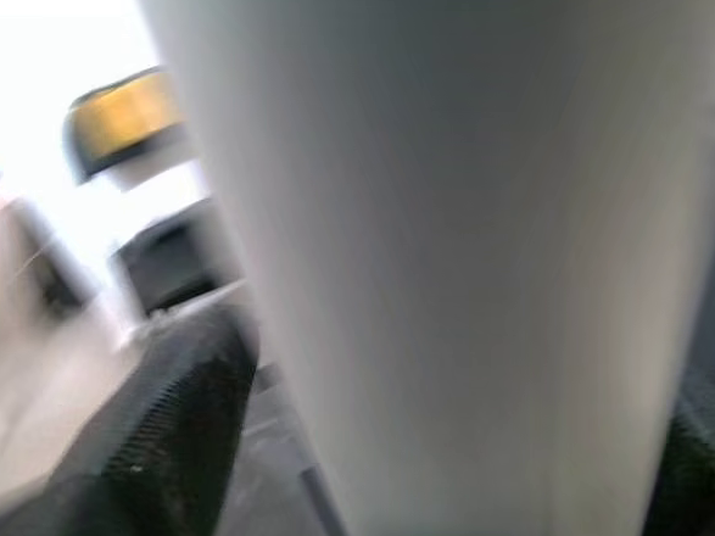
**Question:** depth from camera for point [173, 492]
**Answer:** Approximately 2.4 in

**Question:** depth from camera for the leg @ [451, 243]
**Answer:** Approximately 1.7 in

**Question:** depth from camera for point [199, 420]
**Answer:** Approximately 2.6 in

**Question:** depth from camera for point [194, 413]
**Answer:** Approximately 2.6 in

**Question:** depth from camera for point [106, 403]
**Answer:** Approximately 2.5 in

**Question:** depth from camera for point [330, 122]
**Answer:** Approximately 1.6 in

